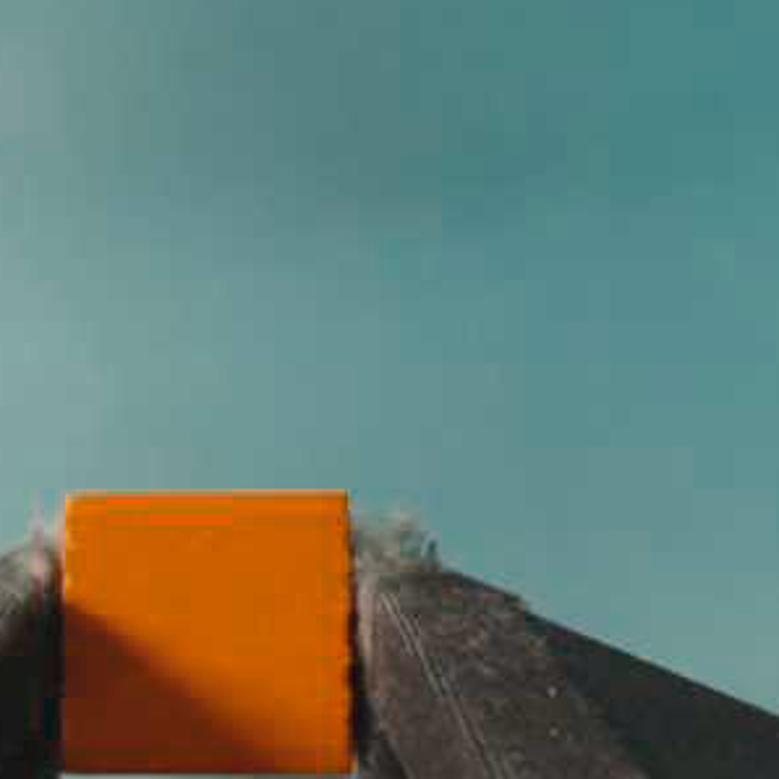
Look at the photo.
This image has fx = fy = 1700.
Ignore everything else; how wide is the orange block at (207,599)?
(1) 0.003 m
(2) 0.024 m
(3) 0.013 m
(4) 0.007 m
(2) 0.024 m
